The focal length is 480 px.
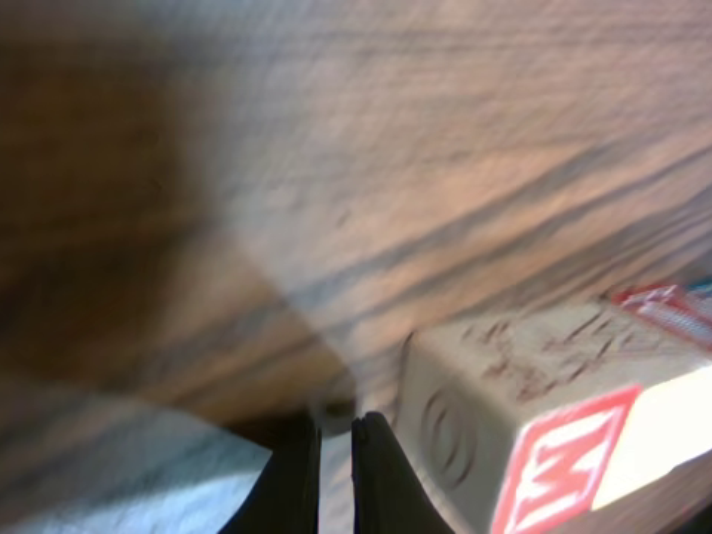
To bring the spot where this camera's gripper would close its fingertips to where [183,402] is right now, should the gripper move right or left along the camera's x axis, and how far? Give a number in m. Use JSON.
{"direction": "left", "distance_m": 0.023}

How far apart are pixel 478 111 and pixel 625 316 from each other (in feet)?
0.221

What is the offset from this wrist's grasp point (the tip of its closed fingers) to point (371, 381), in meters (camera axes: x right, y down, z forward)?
(0.010, -0.010, 0.005)

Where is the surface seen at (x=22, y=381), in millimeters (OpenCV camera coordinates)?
(-47, 16, 65)

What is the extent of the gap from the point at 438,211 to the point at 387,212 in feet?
0.037

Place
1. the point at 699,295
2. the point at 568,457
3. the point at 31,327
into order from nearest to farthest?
the point at 31,327 → the point at 568,457 → the point at 699,295

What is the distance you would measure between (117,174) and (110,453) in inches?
1.83

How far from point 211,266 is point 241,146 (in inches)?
0.74

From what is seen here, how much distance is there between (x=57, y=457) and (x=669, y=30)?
0.140 meters

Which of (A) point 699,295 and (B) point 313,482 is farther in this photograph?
(A) point 699,295

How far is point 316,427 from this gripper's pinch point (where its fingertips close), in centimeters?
0.3

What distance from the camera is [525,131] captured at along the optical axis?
0.094 m

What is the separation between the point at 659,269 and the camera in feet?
0.456

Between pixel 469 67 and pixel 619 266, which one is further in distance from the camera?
pixel 619 266

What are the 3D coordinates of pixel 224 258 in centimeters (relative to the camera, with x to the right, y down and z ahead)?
(-2.0, -0.1, 7.4)

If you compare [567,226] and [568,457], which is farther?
[567,226]

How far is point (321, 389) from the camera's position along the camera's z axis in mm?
94

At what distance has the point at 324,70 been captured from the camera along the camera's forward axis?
0.229ft

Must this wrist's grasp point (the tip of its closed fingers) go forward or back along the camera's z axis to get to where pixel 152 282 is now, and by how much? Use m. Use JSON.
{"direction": "back", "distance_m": 0.026}

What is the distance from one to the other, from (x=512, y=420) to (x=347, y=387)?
32 millimetres

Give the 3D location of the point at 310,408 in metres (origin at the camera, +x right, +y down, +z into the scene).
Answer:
(-0.009, 0.028, 0.095)

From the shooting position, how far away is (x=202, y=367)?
7.9 centimetres

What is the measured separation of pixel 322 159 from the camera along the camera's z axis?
0.247 ft

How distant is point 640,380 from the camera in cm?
9.5

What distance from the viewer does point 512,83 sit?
0.088 meters

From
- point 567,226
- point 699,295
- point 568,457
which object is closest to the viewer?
point 568,457

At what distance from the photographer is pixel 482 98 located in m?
0.086
